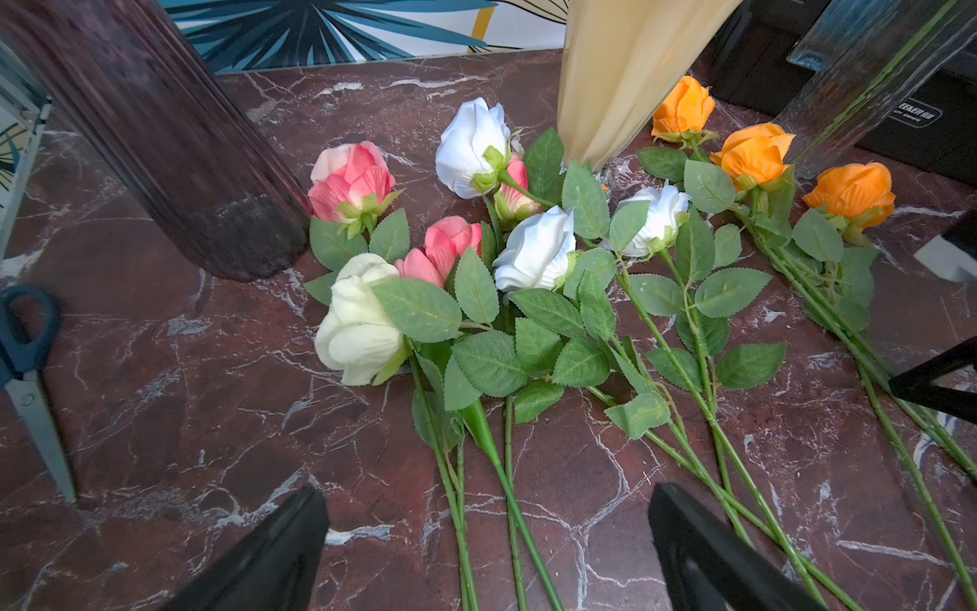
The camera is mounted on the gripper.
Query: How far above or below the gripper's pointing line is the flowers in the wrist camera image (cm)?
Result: Up 0.5 centimeters.
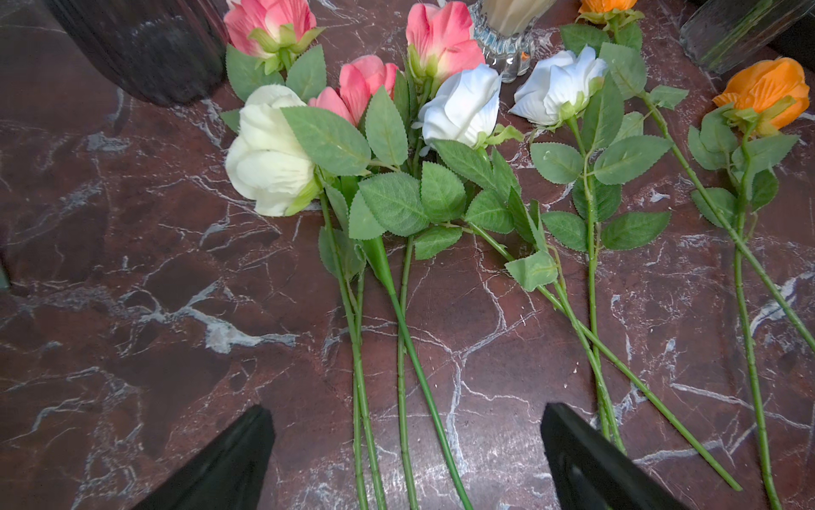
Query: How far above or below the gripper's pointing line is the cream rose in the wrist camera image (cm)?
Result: Up 6.0 centimeters.
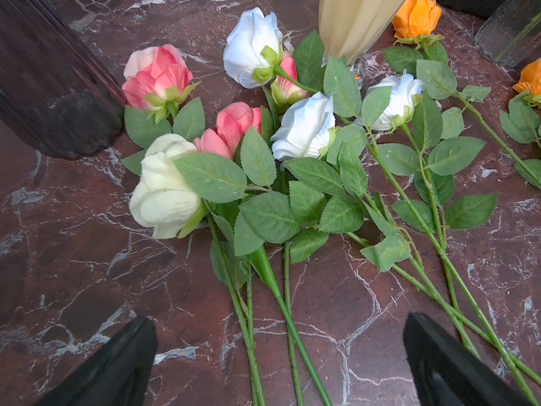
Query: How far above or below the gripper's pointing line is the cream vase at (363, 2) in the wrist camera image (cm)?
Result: Up 11.1 centimeters.
